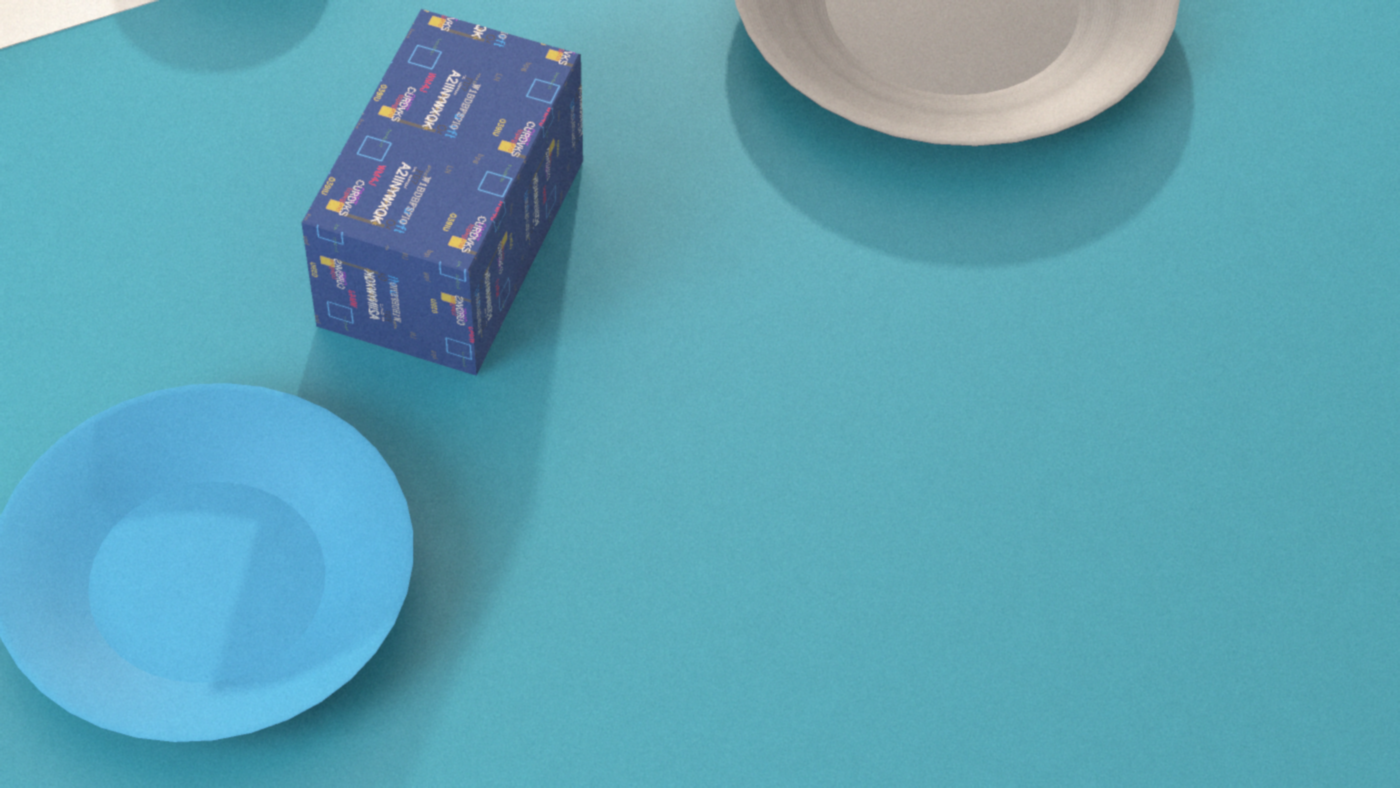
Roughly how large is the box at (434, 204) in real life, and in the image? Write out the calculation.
Real span ≈ 14.6 cm
Endpoints: (367, 341), (518, 37)
Span in the image = √((518 − 367)² + (341 − 37)²) = 339 px
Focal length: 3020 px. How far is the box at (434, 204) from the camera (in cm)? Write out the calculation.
Depth = focal length × real span / span in the image = 3020 × 14.6 / 339 = 130.1 cm
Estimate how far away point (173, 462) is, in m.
1.25
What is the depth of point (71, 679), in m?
1.18
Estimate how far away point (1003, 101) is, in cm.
137.2
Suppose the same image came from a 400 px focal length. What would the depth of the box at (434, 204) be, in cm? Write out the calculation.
Depth = focal length × real span / span in the image = 400 × 14.6 / 339 = 17.2 cm
